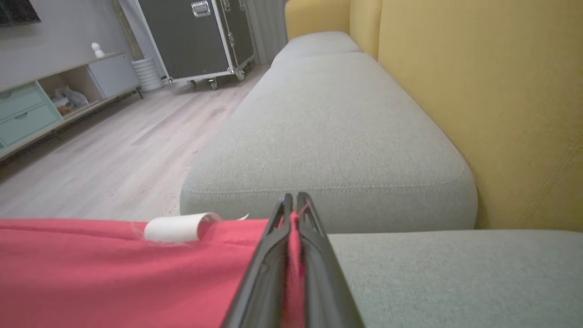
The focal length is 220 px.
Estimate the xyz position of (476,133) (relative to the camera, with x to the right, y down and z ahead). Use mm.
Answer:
(330, -87, 392)

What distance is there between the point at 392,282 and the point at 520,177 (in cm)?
28.9

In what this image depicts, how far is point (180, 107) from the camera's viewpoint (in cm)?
201.8

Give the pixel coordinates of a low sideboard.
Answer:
(28, 113)

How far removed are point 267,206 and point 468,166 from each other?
357 mm

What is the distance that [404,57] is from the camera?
754 mm

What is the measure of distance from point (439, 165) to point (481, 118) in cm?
12.0

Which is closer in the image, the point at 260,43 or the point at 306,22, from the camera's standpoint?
the point at 306,22

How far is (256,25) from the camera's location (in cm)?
288.3

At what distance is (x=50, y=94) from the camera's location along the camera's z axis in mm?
1844

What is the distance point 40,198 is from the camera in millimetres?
1121

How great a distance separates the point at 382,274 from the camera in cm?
20.9

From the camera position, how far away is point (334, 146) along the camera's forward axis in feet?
1.384

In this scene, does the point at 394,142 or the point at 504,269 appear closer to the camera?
the point at 504,269

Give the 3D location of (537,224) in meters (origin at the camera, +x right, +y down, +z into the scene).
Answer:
(0.363, 0.064, 0.314)

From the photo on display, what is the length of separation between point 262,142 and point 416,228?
325mm

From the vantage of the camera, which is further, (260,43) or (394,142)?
(260,43)

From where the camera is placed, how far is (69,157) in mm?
1494
